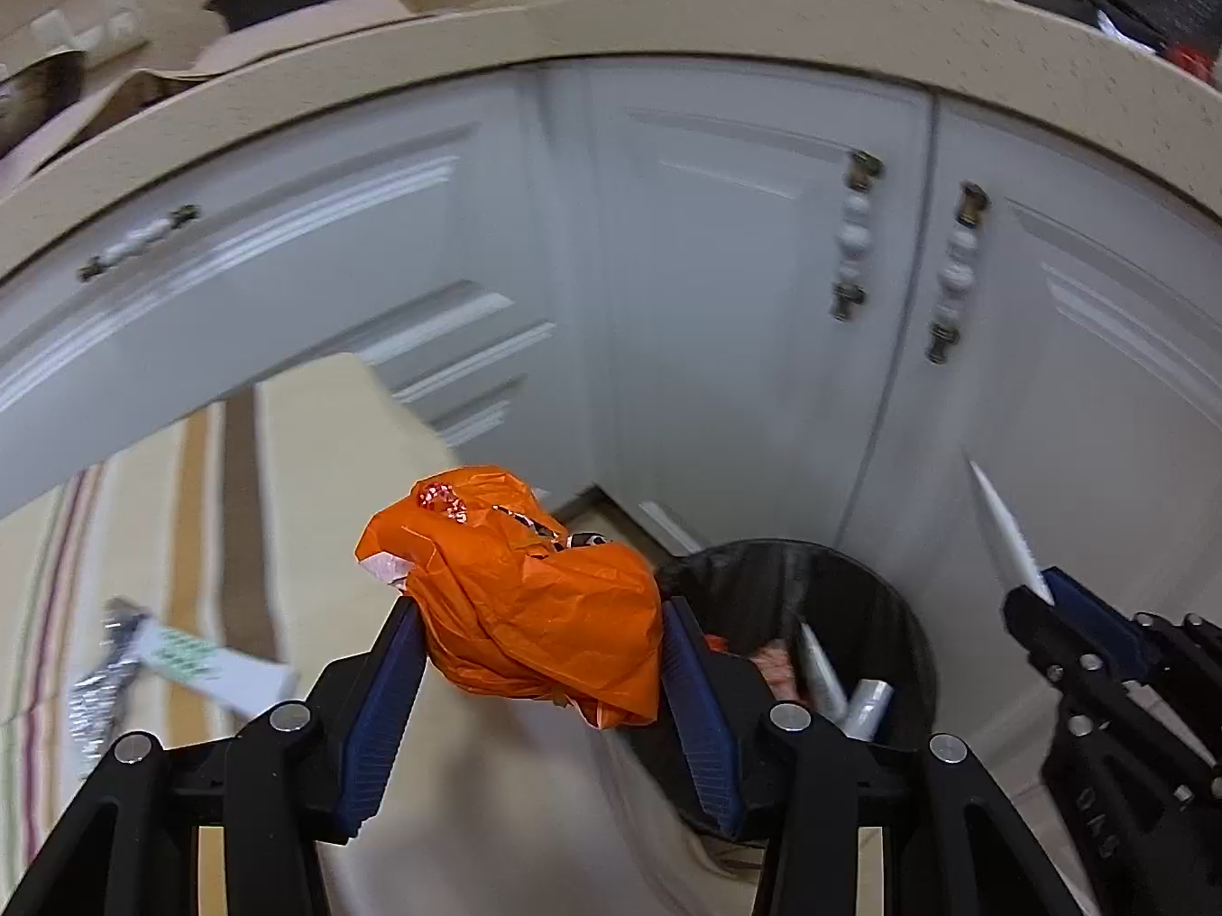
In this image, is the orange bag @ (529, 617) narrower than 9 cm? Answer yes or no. Yes
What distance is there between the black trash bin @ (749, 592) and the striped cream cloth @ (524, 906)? 40 cm
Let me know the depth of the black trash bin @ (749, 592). 47 cm
